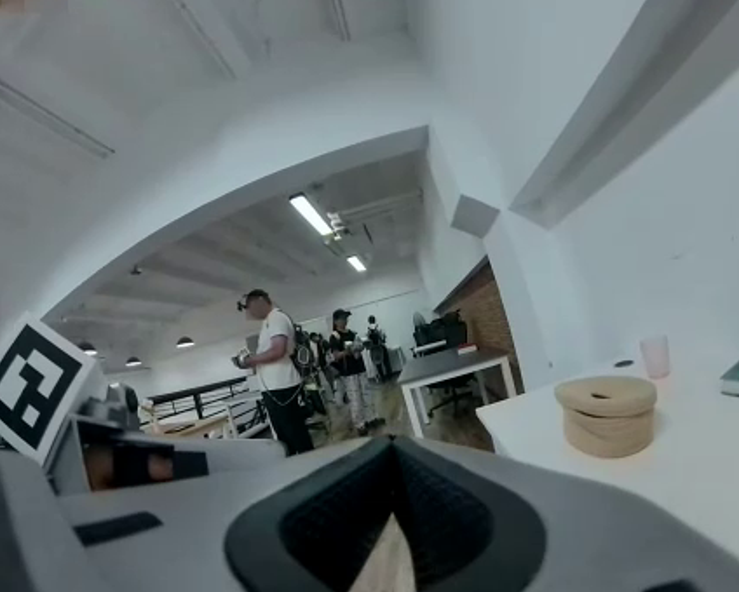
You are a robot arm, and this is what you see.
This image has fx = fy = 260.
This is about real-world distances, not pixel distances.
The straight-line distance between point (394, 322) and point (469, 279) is 9 feet.
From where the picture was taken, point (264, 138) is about 5 feet away.
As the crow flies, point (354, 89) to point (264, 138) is 2 feet.
